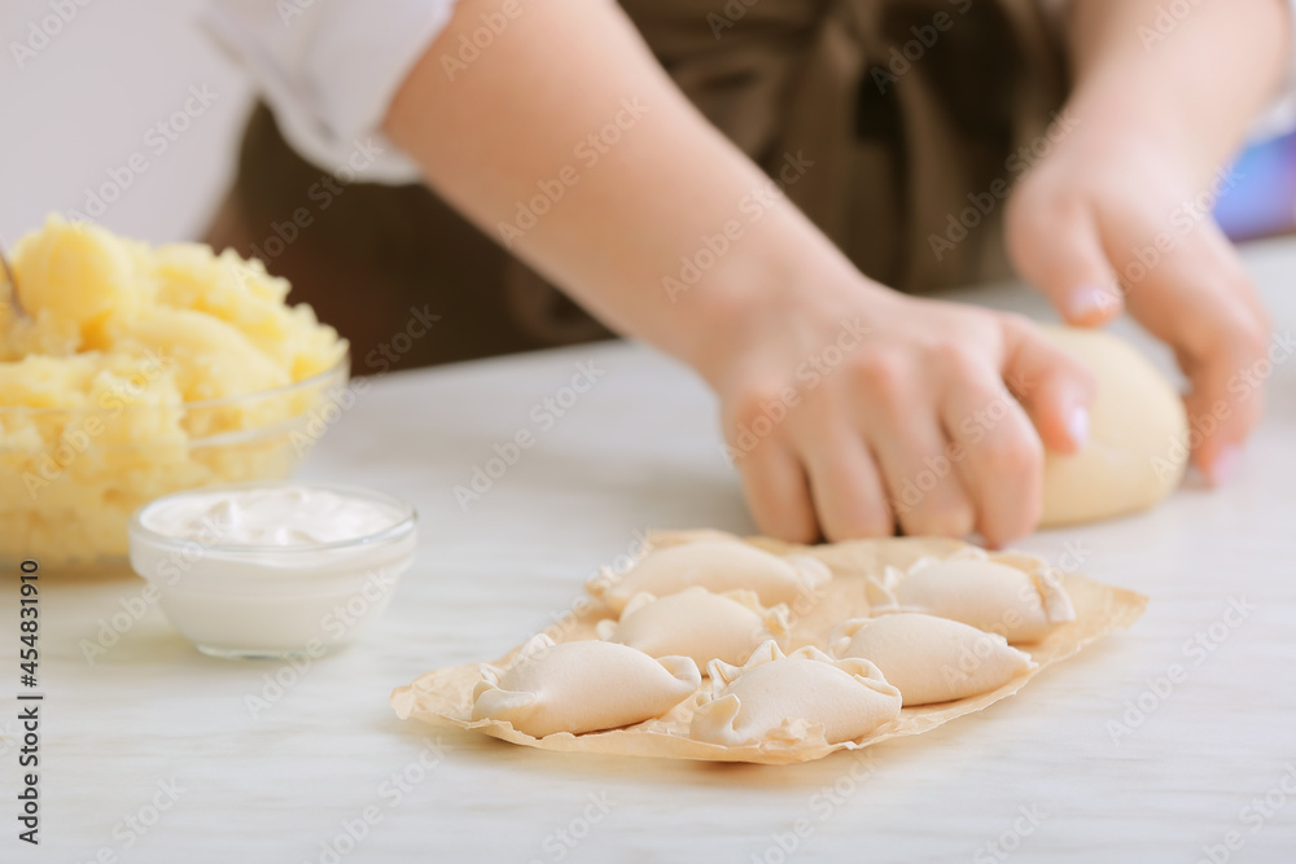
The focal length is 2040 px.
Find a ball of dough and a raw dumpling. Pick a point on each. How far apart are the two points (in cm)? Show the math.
Ball of dough: at (1116, 435), depth ~ 81.0 cm
Raw dumpling: at (714, 574), depth ~ 71.0 cm
Gap across the image ~ 17.0 cm
Depth gap = 81.0 - 71.0 = 10.0 cm
Total distance = sqrt(gap across the image**2 + depth gap**2) = sqrt(17.0**2 + 10.0**2) = 19.7 cm
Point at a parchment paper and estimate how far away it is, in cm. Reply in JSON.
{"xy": [806, 630], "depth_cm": 69.4}
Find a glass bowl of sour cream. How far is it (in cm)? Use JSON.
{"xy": [274, 565], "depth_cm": 65.4}
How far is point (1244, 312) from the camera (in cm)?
88.5
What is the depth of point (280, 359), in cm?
76.4
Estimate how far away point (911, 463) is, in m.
0.767
